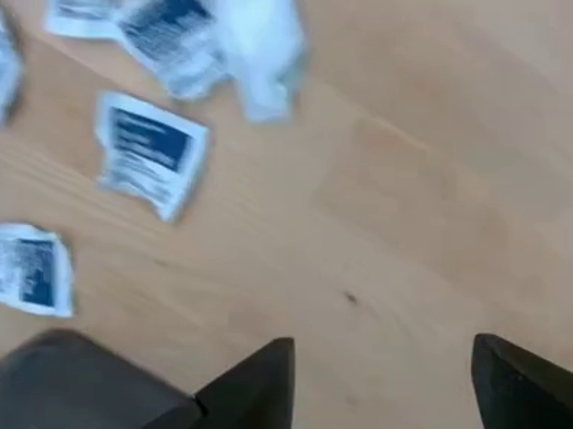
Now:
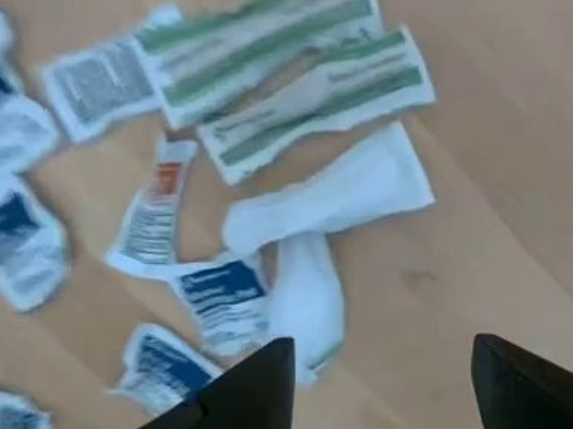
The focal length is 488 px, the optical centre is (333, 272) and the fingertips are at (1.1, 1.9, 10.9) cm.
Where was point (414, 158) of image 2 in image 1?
out of view
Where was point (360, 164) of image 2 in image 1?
out of view
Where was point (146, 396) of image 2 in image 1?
[137, 184]
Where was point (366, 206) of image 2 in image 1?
out of view
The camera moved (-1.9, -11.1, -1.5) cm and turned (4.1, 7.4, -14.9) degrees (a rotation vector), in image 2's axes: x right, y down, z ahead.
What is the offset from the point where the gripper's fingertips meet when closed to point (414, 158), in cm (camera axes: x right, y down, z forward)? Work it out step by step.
In image 1: out of view, so can't triangulate
Depth ~ 18.4 cm
Right of the camera = (x - centre x) * depth / focal length = (414 - 333) * 18.4 / 488 = 3.1 cm
Down from the camera = (y - centre y) * depth / focal length = (158 - 272) * 18.4 / 488 = -4.3 cm
From the fingertips = (right, down, depth) - fingertips = (3.1, -4.3, 18.4) - (1.1, 1.9, 10.9) = (2.0, -6.2, 7.5) cm
Would closing now pinch that exact spot? no
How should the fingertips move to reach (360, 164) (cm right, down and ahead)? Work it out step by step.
In image 1: out of view, so can't triangulate
Depth ~ 18.6 cm
Right of the camera = (x - centre x) * depth / focal length = (360 - 333) * 18.6 / 488 = 1.0 cm
Down from the camera = (y - centre y) * depth / focal length = (164 - 272) * 18.6 / 488 = -4.1 cm
From the fingertips = (right, down, depth) - fingertips = (1.0, -4.1, 18.6) - (1.1, 1.9, 10.9) = (-0.1, -6.0, 7.7) cm
Would closing now pinch that exact spot? no
